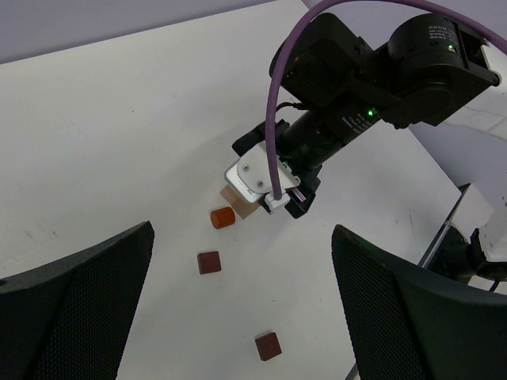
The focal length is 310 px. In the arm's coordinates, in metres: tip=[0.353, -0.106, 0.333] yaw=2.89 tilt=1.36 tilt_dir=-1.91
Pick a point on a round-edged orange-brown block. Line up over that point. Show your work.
Round-edged orange-brown block: pixel (223, 218)
Going straight down, the gripper lands at: (157, 302)
Offset right in the picture ≈ 0.076 m
Offset up in the picture ≈ 0.125 m
Picture right, in the arm's axes = (cos(yaw), sin(yaw)) = (cos(2.89), sin(2.89)) = (-0.969, 0.249)
Picture up, in the arm's axes = (-sin(yaw), cos(yaw)) = (-0.249, -0.969)
Move = offset right × picture right + offset up × picture up = 0.076 × (-0.969, 0.249) + 0.125 × (-0.249, -0.969) = (-0.105, -0.102) m
Target = tip + move = (0.353, -0.106) + (-0.105, -0.102) = (0.248, -0.208) m
Distance to move = √((-0.105)² + (-0.102)²) = 0.146 m
Lined up before the move (within 0.02 m)? 0.146 ≥ 0.02, so no
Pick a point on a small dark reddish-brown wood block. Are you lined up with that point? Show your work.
Small dark reddish-brown wood block: pixel (268, 346)
Going straight down, the gripper lands at: (157, 302)
Offset right in the picture ≈ 0.163 m
Offset up in the picture ≈ -0.052 m
Picture right, in the arm's axes = (cos(yaw), sin(yaw)) = (cos(2.89), sin(2.89)) = (-0.969, 0.249)
Picture up, in the arm's axes = (-sin(yaw), cos(yaw)) = (-0.249, -0.969)
Move = offset right × picture right + offset up × picture up = 0.163 × (-0.969, 0.249) + (-0.052) × (-0.249, -0.969) = (-0.145, 0.091) m
Target = tip + move = (0.353, -0.106) + (-0.145, 0.091) = (0.208, -0.015) m
Distance to move = √((-0.145)² + 0.091²) = 0.171 m
Lined up (within 0.02 m)? 0.171 ≥ 0.02, so no
